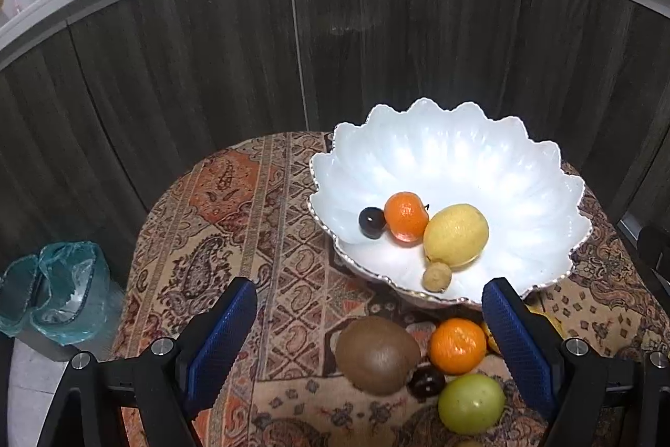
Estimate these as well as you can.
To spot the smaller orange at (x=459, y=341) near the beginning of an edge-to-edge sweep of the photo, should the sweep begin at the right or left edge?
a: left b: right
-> b
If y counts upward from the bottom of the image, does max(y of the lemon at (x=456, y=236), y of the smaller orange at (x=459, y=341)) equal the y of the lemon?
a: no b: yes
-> b
